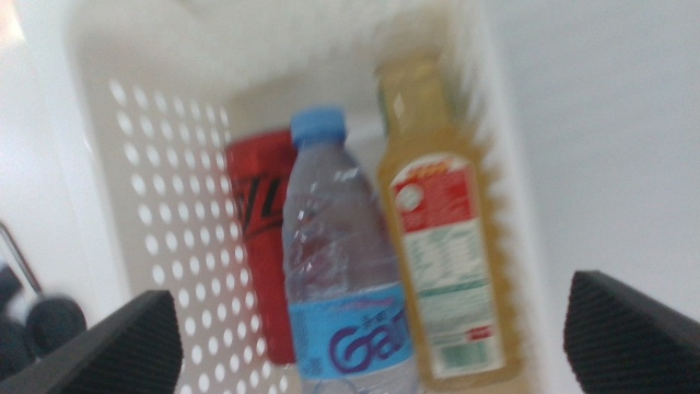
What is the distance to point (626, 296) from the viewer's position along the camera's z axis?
98mm

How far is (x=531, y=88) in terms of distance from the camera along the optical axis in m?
0.323

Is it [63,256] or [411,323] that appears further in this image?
[63,256]

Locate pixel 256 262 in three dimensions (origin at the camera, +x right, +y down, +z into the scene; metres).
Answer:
(-0.060, 0.041, 0.316)

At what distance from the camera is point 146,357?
0.351ft

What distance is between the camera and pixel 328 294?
242 millimetres

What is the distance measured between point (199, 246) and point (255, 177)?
5.5cm

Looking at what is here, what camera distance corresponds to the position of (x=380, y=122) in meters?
0.337

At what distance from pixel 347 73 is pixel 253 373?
205 mm

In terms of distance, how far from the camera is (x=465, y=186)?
251mm

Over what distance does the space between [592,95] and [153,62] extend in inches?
10.42

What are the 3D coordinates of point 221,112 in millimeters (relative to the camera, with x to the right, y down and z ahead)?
(-89, -58, 341)

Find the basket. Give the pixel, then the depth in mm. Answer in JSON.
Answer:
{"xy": [131, 142], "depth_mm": 250}

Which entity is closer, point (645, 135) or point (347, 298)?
point (347, 298)

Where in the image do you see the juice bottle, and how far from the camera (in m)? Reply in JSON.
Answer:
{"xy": [443, 257], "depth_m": 0.255}

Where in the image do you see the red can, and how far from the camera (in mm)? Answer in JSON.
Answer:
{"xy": [258, 208], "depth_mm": 311}

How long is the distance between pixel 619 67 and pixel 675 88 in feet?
0.111

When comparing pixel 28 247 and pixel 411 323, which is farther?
pixel 28 247

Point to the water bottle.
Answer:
[345, 274]

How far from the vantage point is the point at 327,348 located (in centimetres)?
24.0

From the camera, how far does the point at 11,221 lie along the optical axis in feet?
1.368
